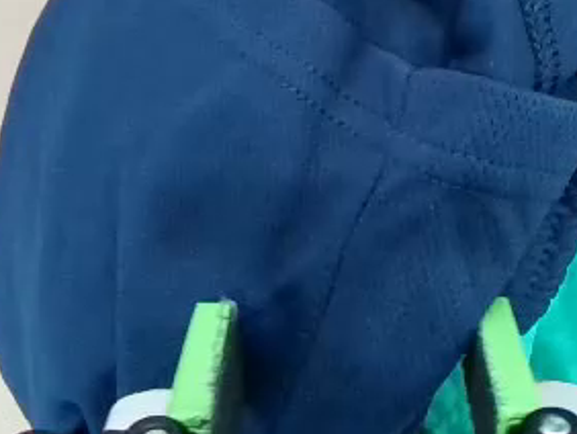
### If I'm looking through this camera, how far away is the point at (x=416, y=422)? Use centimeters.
About 15.2 centimetres

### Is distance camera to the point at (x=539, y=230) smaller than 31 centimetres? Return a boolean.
True

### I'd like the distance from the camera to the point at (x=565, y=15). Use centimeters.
About 13.6 centimetres

